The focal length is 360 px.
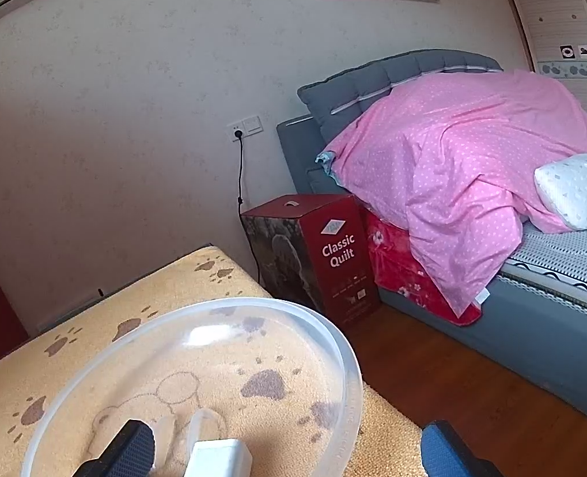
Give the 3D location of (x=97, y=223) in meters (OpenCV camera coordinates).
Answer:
(-0.878, -0.111, 1.443)

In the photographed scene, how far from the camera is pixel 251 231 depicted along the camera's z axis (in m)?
1.604

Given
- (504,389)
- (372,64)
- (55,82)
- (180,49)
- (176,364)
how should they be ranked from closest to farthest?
1. (176,364)
2. (504,389)
3. (55,82)
4. (180,49)
5. (372,64)

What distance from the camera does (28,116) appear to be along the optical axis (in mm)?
1234

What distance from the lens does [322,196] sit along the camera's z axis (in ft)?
4.967

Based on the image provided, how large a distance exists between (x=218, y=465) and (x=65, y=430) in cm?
14.8

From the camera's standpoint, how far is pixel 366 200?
4.445ft

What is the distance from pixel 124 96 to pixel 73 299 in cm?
96.7

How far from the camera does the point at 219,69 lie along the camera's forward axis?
1585 millimetres

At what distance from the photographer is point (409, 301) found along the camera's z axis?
50.73 inches

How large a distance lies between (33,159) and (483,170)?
172.4 centimetres

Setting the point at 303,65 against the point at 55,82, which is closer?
the point at 55,82

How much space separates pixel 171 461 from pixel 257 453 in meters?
0.055

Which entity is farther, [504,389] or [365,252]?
[365,252]

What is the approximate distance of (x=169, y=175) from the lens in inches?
61.51

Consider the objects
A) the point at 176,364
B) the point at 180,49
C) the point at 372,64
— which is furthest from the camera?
the point at 372,64

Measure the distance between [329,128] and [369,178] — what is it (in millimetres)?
435

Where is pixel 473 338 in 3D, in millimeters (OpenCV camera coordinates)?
(598, 302, 1036)

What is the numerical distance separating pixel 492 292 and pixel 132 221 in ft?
4.771

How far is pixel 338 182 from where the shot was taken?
59.63 inches

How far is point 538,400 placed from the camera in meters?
0.778

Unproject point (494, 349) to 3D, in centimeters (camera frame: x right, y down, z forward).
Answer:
(64.1, 31.6, 95.7)

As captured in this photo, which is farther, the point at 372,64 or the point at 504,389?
the point at 372,64
